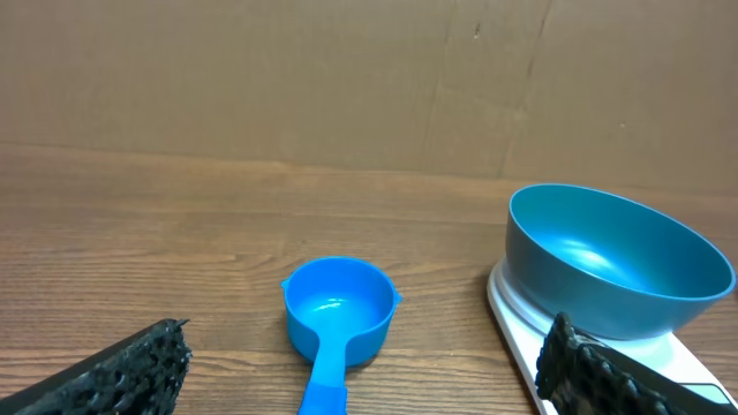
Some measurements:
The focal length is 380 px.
Comparing the empty blue bowl located at <617, 264> with the white scale located at <513, 323>, the object at greater depth is the empty blue bowl.
The brown cardboard wall located at <347, 81> appears at a camera distance of 56 centimeters.
Seen from the camera, the small blue scoop located at <336, 321> lies at a depth of 32 centimeters.
The camera sees the surface at <247, 123> at a depth of 57 centimeters.
